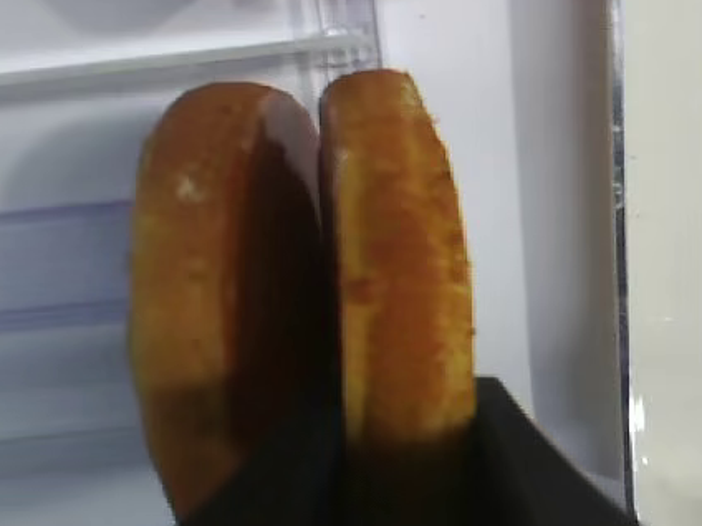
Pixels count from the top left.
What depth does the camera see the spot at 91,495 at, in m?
0.258 metres.
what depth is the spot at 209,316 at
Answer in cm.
12.8 centimetres.
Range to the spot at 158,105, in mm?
220 millimetres.
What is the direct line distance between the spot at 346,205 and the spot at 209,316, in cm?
3.5 centimetres.
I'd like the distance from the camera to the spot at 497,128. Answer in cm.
21.5 centimetres.
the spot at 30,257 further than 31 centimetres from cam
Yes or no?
No.
